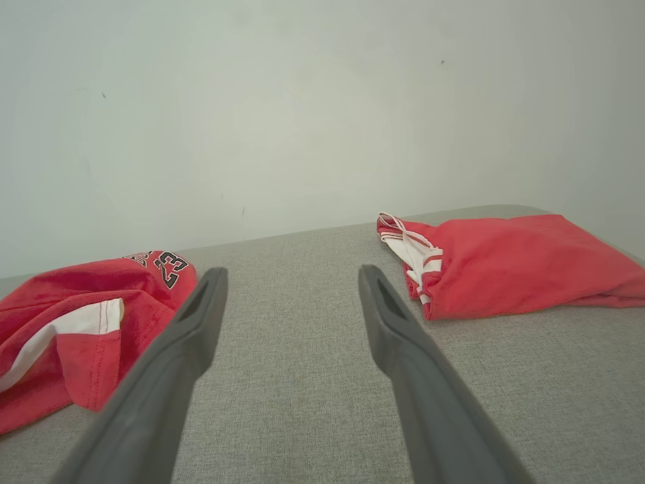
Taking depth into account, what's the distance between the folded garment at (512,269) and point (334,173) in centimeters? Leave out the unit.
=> 41.0
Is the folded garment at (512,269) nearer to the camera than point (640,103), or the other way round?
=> folded garment at (512,269)
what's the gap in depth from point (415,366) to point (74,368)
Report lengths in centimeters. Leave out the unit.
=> 13.7
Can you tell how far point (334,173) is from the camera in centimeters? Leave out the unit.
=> 63.6
